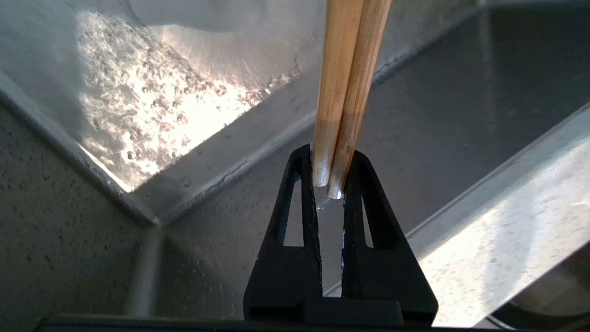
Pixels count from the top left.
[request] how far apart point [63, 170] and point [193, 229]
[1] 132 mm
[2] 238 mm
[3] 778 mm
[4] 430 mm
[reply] 1
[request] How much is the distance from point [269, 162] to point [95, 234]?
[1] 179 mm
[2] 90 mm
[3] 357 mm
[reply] 1
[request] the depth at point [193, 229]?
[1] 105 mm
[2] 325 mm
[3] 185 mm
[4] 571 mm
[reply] 2
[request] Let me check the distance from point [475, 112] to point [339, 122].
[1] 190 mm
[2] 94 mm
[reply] 1
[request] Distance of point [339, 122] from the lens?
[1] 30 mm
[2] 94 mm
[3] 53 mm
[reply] 2
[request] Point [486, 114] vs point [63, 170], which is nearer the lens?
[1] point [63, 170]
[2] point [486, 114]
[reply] 2
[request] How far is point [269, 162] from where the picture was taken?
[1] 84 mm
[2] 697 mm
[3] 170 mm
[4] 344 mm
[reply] 4
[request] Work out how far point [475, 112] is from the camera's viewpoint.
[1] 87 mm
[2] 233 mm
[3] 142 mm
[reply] 2
